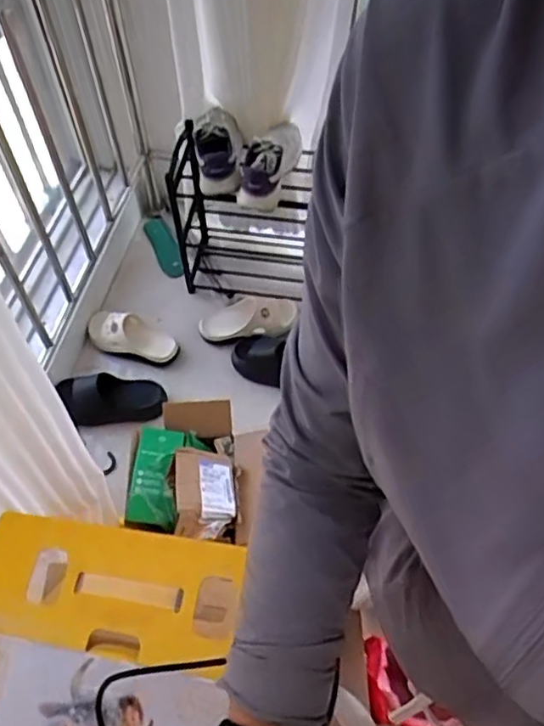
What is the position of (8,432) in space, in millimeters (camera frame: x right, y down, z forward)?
(-400, 106, 959)

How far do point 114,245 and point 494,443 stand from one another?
1.65 m

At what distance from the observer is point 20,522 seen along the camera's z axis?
625 millimetres

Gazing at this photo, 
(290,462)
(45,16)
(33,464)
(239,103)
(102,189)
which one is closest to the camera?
(290,462)

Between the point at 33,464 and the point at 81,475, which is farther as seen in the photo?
the point at 81,475

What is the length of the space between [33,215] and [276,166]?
561 mm

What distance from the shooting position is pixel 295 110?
1.44 metres

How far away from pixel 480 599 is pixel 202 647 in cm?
36.5

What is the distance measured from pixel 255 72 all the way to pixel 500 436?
1.41 meters

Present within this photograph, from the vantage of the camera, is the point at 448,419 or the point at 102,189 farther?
the point at 102,189

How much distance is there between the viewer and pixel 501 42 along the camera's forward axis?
0.661ft

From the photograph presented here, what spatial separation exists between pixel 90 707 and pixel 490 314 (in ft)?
1.66

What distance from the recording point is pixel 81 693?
21.74 inches

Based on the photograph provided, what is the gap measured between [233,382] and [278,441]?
1197mm

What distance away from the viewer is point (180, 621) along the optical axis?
22.03 inches

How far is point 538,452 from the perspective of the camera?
0.751 feet

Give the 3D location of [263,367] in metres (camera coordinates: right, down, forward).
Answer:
(-0.021, 0.010, 1.498)

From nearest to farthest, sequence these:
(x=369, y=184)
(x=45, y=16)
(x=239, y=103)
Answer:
(x=369, y=184)
(x=45, y=16)
(x=239, y=103)

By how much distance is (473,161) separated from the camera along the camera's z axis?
214 mm

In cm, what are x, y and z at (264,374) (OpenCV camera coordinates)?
(-1.9, 2.8, 150.8)

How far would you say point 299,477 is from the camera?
367 millimetres

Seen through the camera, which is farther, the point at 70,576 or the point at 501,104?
the point at 70,576

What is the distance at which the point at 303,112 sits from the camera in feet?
4.78
